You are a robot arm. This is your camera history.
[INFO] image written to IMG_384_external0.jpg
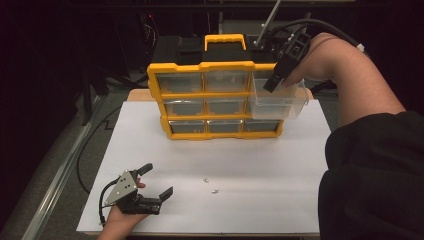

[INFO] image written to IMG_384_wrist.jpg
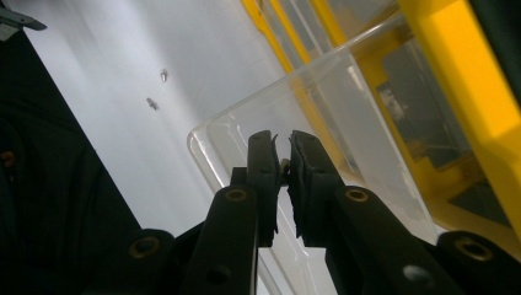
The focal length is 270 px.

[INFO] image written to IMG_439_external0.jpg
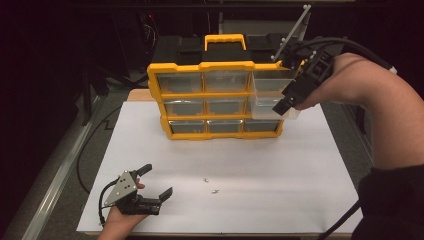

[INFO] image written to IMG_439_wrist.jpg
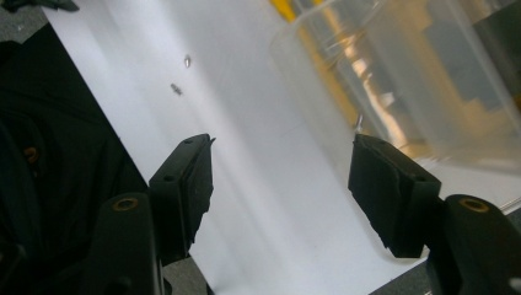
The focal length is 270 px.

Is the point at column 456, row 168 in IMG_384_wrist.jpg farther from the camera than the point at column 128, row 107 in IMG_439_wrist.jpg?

Nope

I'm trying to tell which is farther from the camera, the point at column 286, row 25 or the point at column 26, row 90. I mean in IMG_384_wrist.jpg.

point at column 26, row 90

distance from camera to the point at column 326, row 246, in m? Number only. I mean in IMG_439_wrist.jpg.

0.411

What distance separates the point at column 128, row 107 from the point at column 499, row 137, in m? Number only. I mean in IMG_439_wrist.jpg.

0.432

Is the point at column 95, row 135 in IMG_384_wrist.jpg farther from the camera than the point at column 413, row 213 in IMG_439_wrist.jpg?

Yep

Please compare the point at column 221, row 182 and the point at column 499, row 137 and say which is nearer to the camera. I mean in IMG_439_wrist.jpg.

point at column 499, row 137

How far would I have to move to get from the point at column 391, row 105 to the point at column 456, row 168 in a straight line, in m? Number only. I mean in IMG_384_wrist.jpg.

0.066

